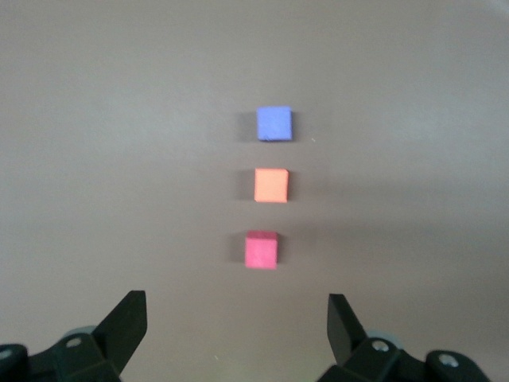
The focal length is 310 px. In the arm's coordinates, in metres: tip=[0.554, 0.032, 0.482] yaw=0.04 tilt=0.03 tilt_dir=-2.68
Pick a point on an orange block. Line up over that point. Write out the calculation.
Orange block: pixel (271, 181)
Spot straight below the gripper: (258, 200)
Gap right in the picture ≈ 0.027 m
Gap up in the picture ≈ 0.045 m
Picture right, in the arm's axes = (cos(yaw), sin(yaw)) = (cos(0.04), sin(0.04)) = (0.999, 0.040)
Picture up, in the arm's axes = (-sin(yaw), cos(yaw)) = (-0.040, 0.999)
Move = gap right * picture right + gap up * picture up = 0.027 * (0.999, 0.040) + 0.045 * (-0.040, 0.999) = (0.025, 0.046) m
New position = tip + move = (0.554, 0.032) + (0.025, 0.046) = (0.579, 0.078) m
Length of the move = sqrt(0.025^2 + 0.046^2) = 0.052 m
Already lined up (within 0.02 m)? 0.052 >= 0.02, so no
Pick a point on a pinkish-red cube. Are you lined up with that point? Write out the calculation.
Pinkish-red cube: pixel (260, 242)
Spot straight below the gripper: (258, 200)
Gap right in the picture ≈ 0.003 m
Gap up in the picture ≈ -0.074 m
Picture right, in the arm's axes = (cos(yaw), sin(yaw)) = (cos(0.04), sin(0.04)) = (0.999, 0.040)
Picture up, in the arm's axes = (-sin(yaw), cos(yaw)) = (-0.040, 0.999)
Move = gap right * picture right + gap up * picture up = 0.003 * (0.999, 0.040) + (-0.074) * (-0.040, 0.999) = (0.006, -0.074) m
New position = tip + move = (0.554, 0.032) + (0.006, -0.074) = (0.560, -0.042) m
Length of the move = sqrt(0.006^2 + (-0.074)^2) = 0.074 m
Lined up (within 0.02 m)? 0.074 >= 0.02, so no
